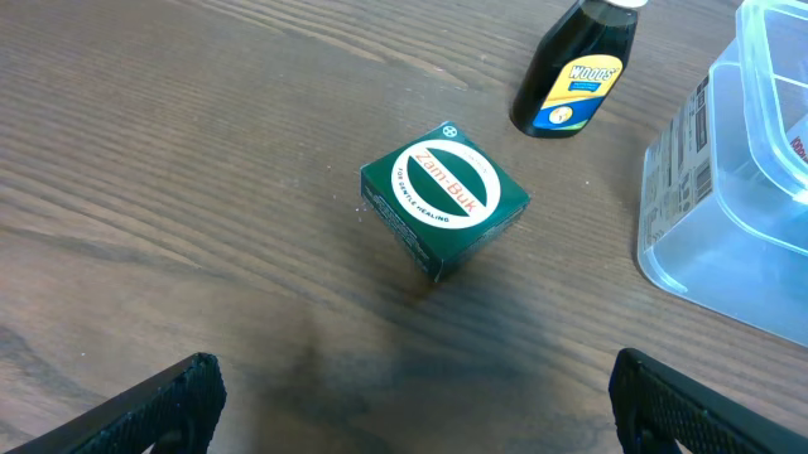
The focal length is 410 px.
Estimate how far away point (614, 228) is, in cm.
24.0
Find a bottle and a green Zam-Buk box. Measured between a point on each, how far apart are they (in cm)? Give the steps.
Bottle: at (578, 63), depth ≈ 22.2 cm
Green Zam-Buk box: at (438, 191), depth ≈ 20.6 cm
Difference in the image plane ≈ 10.5 cm
Depth difference = 22.2 − 20.6 = 1.6 cm
Straight-line distance = √(difference in the image plane² + depth difference²) = √(10.5² + 1.6²) = 10.6 cm
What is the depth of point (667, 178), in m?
0.220
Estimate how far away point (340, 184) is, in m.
0.232
